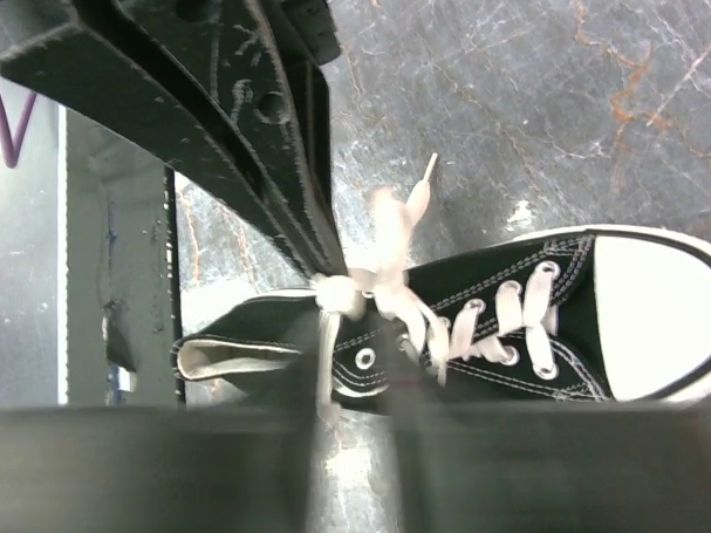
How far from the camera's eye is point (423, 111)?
0.892ft

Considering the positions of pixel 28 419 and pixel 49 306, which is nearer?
pixel 28 419

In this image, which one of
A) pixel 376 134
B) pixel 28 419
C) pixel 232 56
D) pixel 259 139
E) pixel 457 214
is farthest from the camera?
pixel 376 134

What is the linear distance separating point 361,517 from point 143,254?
0.245 m

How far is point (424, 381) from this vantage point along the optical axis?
0.300 feet

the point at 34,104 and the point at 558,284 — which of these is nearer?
the point at 558,284

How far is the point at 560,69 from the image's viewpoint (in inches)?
9.48

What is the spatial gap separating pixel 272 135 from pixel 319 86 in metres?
0.055

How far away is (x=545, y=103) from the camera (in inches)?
9.51

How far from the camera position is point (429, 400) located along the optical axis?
8.1cm

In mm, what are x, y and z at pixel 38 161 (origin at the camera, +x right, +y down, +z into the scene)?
(-301, -100, 432)

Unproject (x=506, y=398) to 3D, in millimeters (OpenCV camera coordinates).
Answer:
(67, 58, 201)

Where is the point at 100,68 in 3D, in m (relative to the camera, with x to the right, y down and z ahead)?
(-0.050, -0.039, 0.090)

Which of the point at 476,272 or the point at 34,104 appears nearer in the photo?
the point at 476,272

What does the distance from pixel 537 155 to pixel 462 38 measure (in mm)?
88

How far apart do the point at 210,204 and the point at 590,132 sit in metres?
0.250

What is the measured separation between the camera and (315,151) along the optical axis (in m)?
0.165

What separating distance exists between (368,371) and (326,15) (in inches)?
5.31

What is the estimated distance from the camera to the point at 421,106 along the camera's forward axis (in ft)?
0.895

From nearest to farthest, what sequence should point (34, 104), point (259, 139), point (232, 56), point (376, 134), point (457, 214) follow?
point (232, 56), point (259, 139), point (457, 214), point (376, 134), point (34, 104)

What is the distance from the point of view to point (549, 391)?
0.191 metres

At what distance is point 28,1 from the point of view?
80 millimetres

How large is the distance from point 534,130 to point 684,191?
7.6 centimetres
